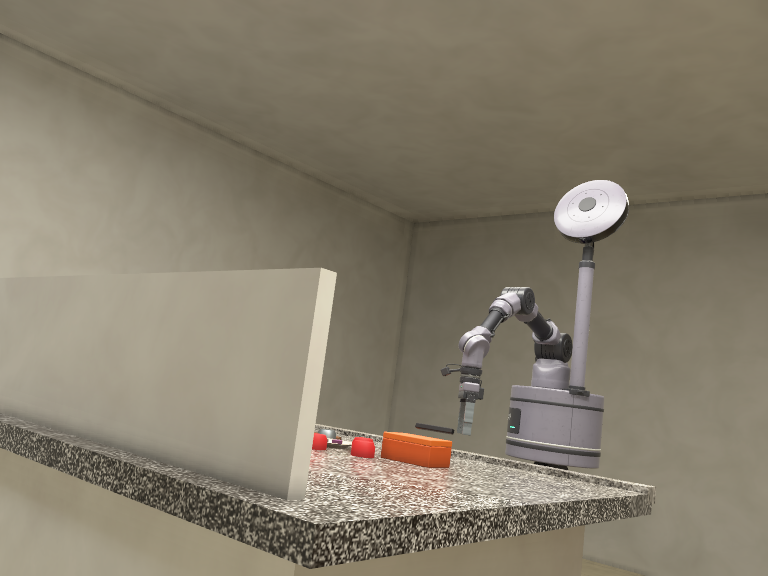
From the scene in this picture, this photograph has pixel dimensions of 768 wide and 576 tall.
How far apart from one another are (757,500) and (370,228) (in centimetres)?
419.3

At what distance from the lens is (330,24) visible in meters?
3.650

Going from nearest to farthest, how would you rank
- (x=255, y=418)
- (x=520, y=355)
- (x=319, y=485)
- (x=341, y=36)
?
1. (x=255, y=418)
2. (x=319, y=485)
3. (x=341, y=36)
4. (x=520, y=355)

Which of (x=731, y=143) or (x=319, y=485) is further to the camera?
(x=731, y=143)

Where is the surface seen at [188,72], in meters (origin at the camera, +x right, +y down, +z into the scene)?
(-1.317, -1.451, 4.472)

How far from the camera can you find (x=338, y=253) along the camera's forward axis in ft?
21.723

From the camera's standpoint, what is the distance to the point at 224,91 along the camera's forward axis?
4699mm

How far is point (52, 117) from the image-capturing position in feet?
14.778

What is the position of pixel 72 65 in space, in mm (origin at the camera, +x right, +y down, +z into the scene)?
(-2158, -1541, 4600)

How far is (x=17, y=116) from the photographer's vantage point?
4.334 metres

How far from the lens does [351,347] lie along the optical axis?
6.762 metres

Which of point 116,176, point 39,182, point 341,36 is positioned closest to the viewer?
point 341,36

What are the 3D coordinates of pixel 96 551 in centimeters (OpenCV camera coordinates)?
(-64.2, 58.9, 148.3)

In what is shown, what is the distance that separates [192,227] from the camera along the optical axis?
210.19 inches

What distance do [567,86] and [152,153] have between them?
120.98 inches

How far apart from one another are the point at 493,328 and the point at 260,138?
392.1cm

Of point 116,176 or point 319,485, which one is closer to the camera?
point 319,485

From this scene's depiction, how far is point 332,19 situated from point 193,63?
1.211 meters

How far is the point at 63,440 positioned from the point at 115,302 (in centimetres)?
32.9

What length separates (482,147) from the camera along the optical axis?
16.741ft

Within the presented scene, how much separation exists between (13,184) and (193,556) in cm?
385.5

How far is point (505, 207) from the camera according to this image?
21.465 ft

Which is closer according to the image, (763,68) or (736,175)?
(763,68)
